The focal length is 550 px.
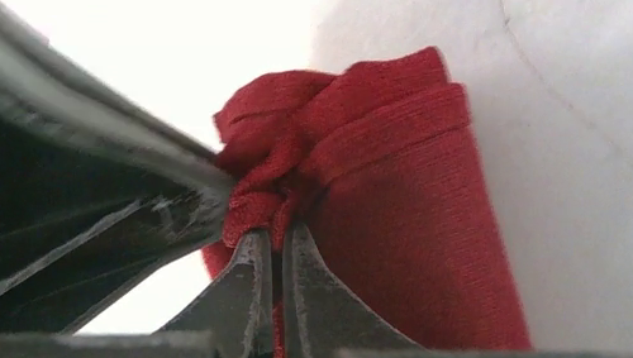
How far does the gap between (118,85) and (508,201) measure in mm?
224

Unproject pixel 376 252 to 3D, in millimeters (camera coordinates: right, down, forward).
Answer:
(13, 16, 122)

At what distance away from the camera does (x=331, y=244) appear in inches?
5.03

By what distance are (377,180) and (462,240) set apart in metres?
0.022

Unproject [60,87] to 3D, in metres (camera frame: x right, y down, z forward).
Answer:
(-0.043, -0.015, 0.089)

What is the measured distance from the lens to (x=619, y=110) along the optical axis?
4.25 inches

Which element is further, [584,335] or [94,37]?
[94,37]

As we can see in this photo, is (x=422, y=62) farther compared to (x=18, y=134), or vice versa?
(x=422, y=62)

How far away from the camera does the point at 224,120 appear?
0.138 meters

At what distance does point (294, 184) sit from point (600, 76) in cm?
6.8

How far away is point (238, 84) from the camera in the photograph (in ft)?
0.661

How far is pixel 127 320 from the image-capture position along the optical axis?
0.267 metres

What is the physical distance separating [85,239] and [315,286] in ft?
0.160

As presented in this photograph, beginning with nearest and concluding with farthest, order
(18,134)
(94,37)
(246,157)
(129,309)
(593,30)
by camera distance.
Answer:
(18,134)
(593,30)
(246,157)
(129,309)
(94,37)

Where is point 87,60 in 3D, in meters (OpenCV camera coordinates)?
(-0.137, -0.071, 0.317)

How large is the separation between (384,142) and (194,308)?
0.180ft

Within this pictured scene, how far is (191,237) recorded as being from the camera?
0.133 metres

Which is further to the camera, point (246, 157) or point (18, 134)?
point (246, 157)

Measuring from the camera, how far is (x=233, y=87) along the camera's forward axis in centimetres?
20.4

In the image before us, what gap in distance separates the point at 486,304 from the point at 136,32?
223mm

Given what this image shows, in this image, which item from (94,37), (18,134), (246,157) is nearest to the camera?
(18,134)

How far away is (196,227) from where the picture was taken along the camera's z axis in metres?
0.132

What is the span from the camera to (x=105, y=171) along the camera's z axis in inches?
4.06
